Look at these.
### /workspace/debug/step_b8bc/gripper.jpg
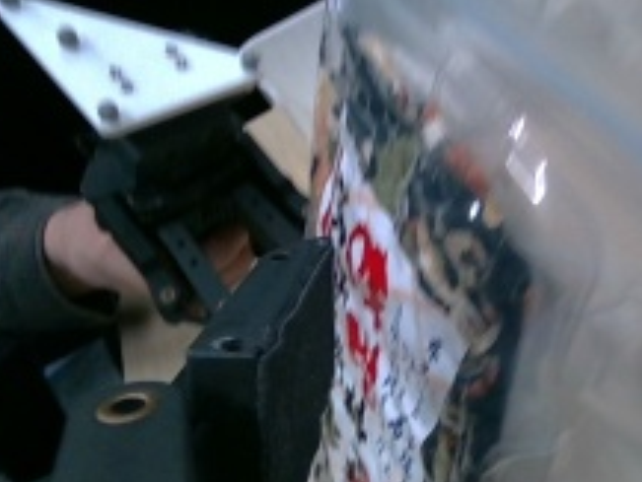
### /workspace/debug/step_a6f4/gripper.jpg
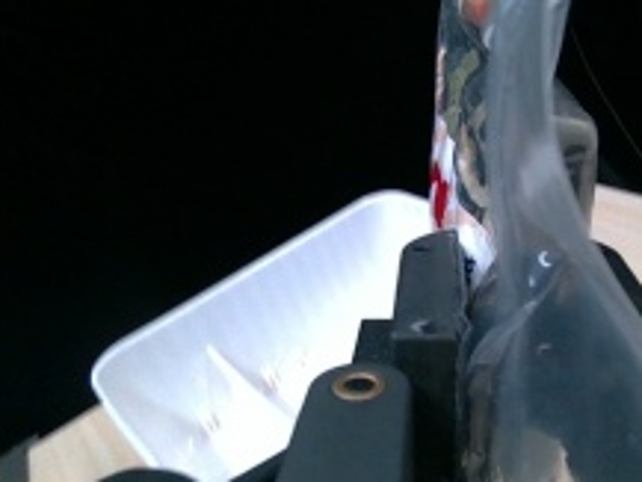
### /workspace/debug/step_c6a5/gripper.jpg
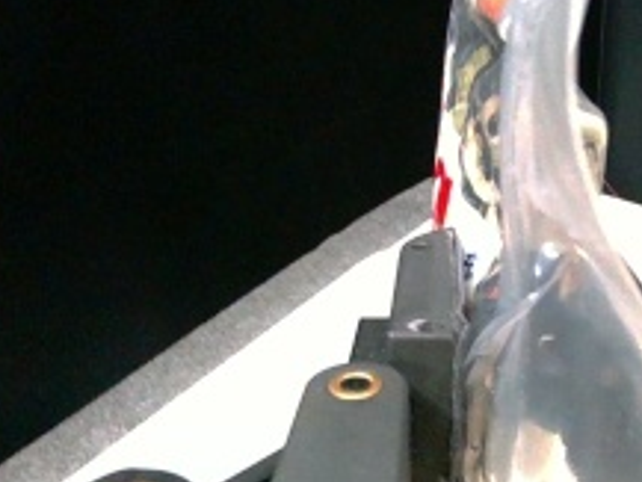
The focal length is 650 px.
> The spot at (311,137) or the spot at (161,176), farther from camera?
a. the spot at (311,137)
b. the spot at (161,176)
a. the spot at (311,137)
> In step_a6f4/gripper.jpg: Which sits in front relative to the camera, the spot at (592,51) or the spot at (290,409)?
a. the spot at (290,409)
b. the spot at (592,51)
a. the spot at (290,409)
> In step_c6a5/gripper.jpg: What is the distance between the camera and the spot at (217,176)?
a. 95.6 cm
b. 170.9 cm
a. 95.6 cm
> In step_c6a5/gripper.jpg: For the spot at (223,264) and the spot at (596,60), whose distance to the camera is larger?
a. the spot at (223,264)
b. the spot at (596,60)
b. the spot at (596,60)
